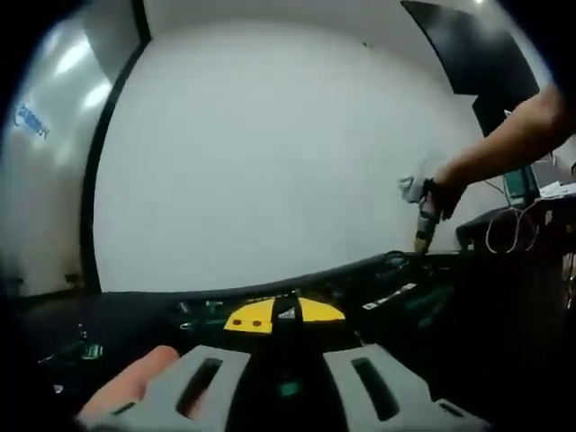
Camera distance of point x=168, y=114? It's roughly 583 millimeters from the lens.
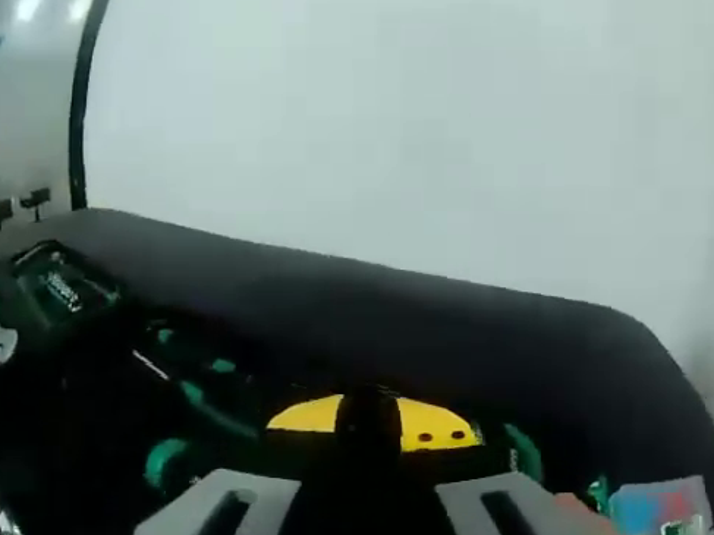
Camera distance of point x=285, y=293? It's roughly 257 millimeters from the lens.
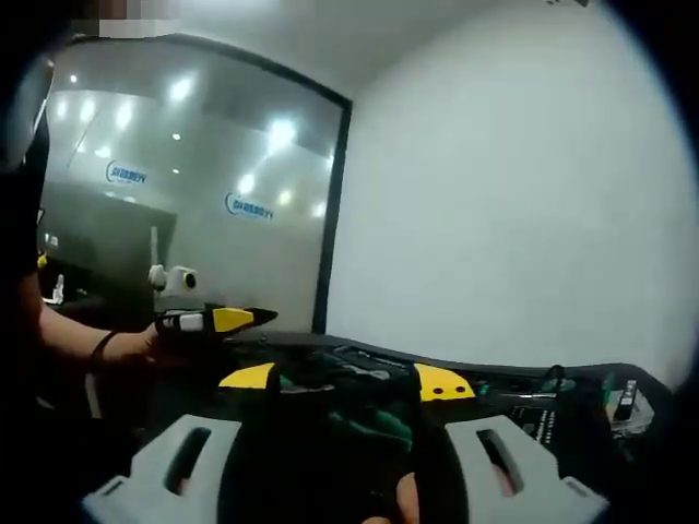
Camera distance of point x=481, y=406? It's roughly 63 millimeters from the lens.
